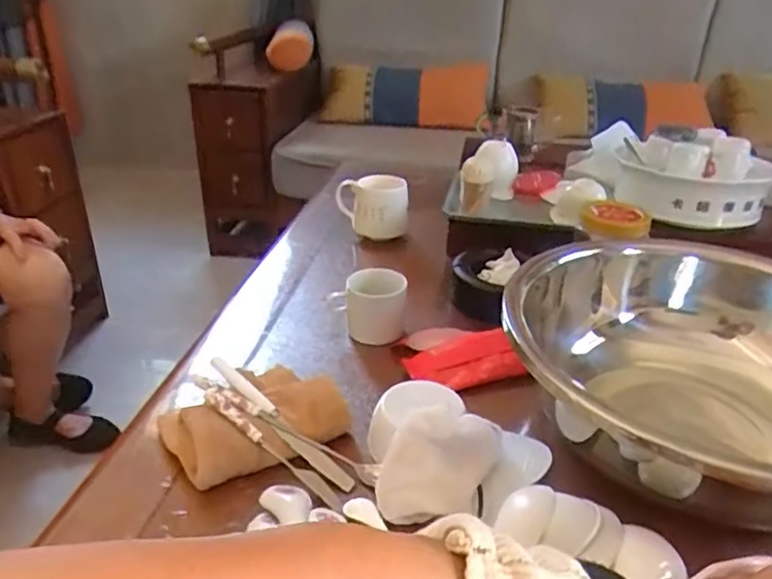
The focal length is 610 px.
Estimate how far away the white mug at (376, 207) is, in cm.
99.5
